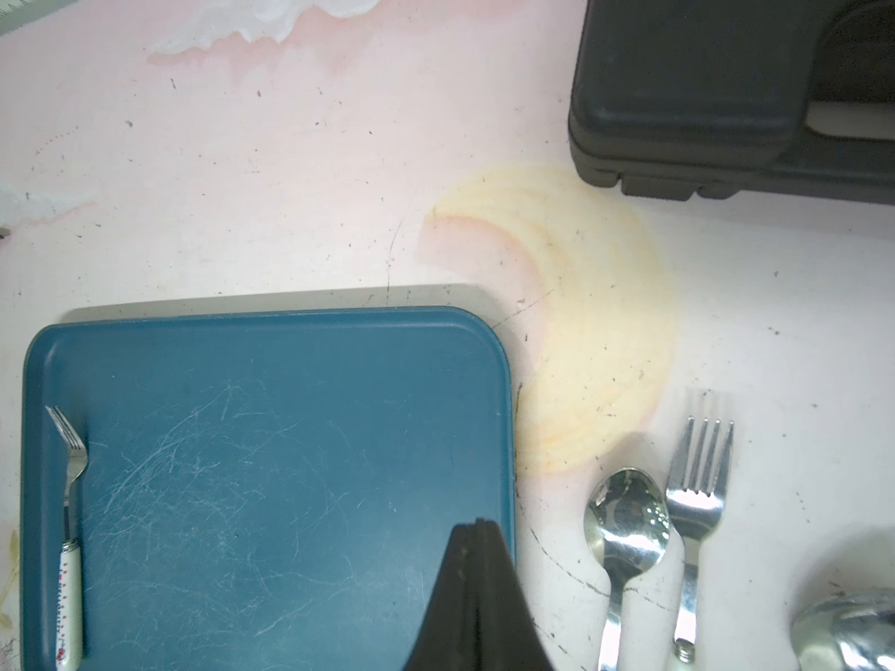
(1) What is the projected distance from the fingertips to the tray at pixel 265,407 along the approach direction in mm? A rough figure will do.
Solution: Approx. 127 millimetres.
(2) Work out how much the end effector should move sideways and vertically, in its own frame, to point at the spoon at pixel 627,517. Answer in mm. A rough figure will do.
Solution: Right by 64 millimetres, down by 47 millimetres.
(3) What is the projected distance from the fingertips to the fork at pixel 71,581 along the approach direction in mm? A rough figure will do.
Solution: Approx. 103 millimetres.
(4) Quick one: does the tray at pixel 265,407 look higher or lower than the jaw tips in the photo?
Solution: Higher.
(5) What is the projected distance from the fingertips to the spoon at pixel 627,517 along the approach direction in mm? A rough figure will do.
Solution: Approx. 45 millimetres.
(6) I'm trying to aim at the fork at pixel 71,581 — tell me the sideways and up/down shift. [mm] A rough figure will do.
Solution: Left by 293 millimetres, down by 187 millimetres.
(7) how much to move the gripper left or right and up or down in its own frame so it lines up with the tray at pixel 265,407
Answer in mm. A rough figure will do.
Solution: Left by 131 millimetres, down by 58 millimetres.
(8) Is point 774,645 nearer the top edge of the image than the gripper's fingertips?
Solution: No.
